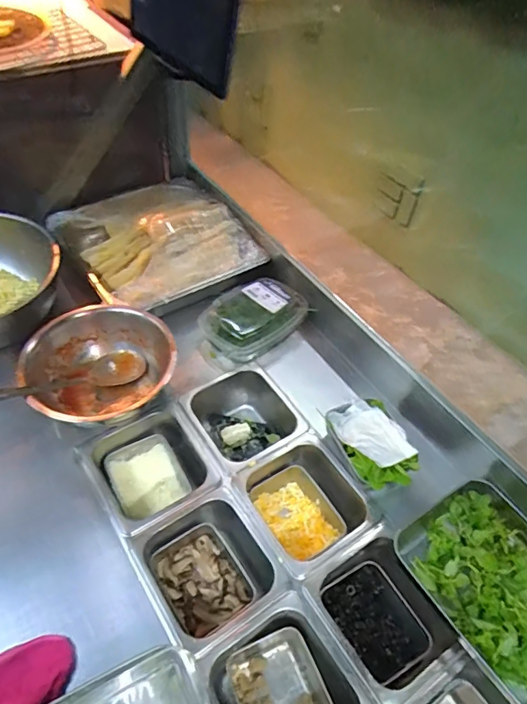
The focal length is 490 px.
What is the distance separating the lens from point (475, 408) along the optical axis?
5.811 feet

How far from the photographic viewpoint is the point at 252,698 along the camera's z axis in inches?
24.39

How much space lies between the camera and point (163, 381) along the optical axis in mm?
722

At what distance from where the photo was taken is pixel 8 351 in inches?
35.66

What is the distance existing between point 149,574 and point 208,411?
0.31 meters

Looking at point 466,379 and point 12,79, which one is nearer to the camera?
point 12,79

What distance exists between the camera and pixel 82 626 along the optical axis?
587 mm

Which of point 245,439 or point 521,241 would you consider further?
point 521,241

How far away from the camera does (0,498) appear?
73.8 cm

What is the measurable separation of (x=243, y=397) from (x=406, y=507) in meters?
0.33

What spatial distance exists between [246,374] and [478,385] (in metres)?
1.31

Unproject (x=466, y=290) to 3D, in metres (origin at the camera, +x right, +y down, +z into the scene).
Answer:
(0.862, -0.261, 2.098)

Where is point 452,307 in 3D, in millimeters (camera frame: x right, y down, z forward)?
(827, -192, 2163)

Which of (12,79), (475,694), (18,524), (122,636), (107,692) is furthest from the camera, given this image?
(12,79)

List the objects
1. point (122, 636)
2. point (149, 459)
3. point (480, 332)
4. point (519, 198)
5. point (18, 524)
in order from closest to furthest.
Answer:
point (122, 636) → point (18, 524) → point (149, 459) → point (519, 198) → point (480, 332)

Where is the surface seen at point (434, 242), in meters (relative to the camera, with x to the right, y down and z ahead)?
(0.743, -0.474, 2.148)

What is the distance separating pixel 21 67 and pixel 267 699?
110.0 cm

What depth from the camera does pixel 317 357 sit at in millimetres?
897

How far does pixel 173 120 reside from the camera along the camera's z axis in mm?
1093

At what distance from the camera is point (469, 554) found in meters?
0.66

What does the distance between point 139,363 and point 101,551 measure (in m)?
0.32

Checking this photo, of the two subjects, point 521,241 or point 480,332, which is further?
point 480,332

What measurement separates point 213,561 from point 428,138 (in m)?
1.86
